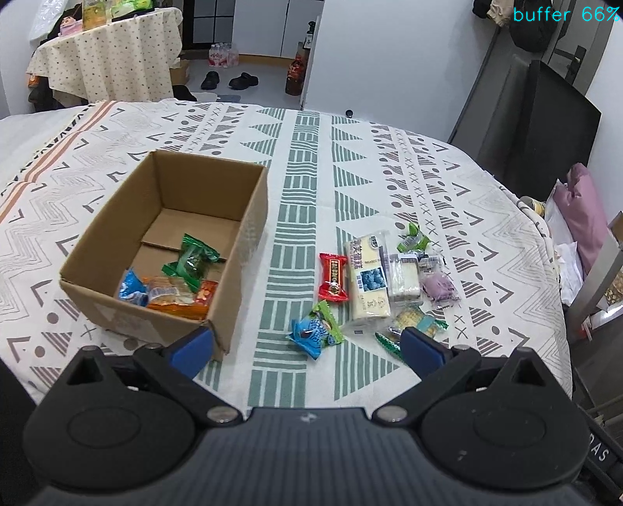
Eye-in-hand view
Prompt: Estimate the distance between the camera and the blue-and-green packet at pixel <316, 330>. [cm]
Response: approximately 27.0 centimetres

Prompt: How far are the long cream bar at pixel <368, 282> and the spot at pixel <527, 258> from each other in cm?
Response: approximately 33.3 centimetres

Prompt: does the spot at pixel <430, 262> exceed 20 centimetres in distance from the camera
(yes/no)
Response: yes

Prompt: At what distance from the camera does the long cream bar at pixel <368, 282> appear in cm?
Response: approximately 31.0 centimetres

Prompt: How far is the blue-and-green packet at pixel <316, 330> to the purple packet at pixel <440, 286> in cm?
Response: approximately 17.4 centimetres

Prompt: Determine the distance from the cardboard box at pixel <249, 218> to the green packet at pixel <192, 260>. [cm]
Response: approximately 8.4 centimetres

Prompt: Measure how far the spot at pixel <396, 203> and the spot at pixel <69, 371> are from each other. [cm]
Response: approximately 47.1 centimetres

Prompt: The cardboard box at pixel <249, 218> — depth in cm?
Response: approximately 26.4 centimetres

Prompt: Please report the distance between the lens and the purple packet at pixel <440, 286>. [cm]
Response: approximately 33.5 centimetres

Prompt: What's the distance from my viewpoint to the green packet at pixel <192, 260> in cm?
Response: approximately 29.2 centimetres

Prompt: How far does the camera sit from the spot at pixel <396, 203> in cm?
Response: approximately 45.7 centimetres

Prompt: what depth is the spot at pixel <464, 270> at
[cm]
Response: approximately 38.7 centimetres

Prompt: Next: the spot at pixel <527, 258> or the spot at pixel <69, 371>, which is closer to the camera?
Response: the spot at pixel <69, 371>

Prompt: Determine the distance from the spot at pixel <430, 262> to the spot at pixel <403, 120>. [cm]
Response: approximately 142.7 centimetres

